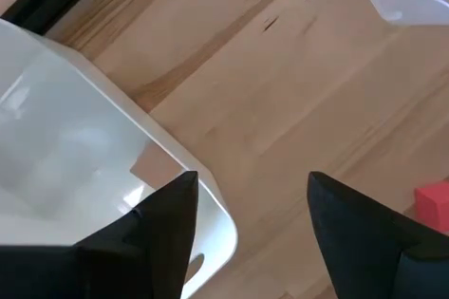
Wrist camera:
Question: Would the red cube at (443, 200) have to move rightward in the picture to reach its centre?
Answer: no

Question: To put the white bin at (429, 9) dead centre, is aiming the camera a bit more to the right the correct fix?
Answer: yes

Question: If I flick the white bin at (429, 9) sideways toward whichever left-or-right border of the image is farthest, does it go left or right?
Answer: left

